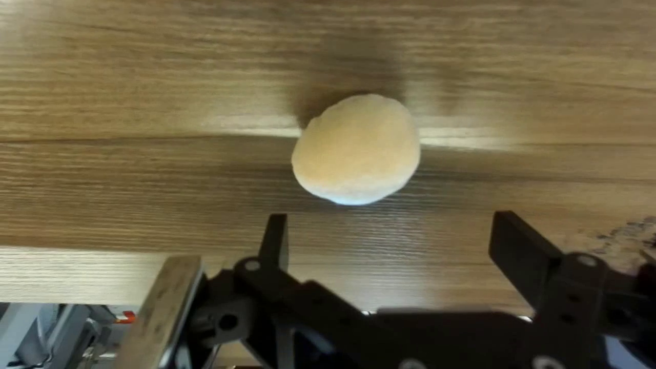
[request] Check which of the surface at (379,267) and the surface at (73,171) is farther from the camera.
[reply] the surface at (379,267)
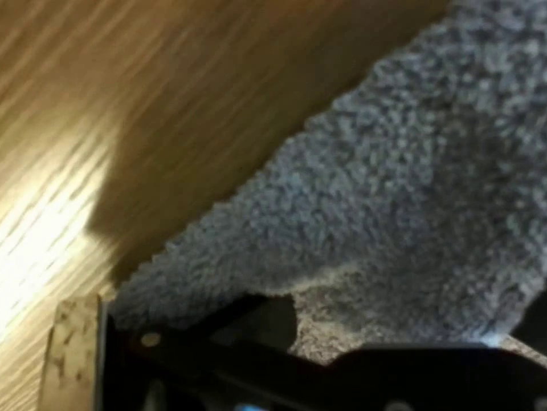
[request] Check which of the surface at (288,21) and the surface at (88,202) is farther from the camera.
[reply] the surface at (88,202)
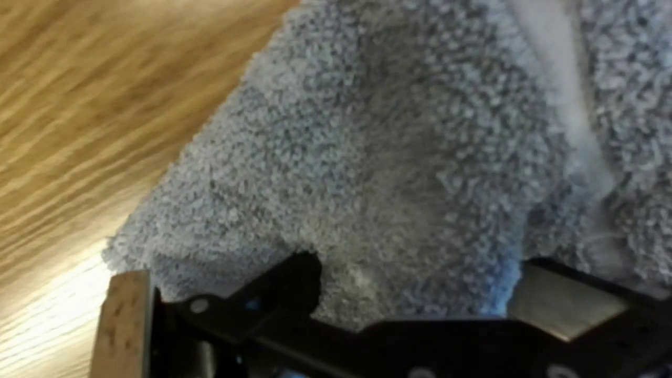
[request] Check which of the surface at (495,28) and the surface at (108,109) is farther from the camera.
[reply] the surface at (108,109)
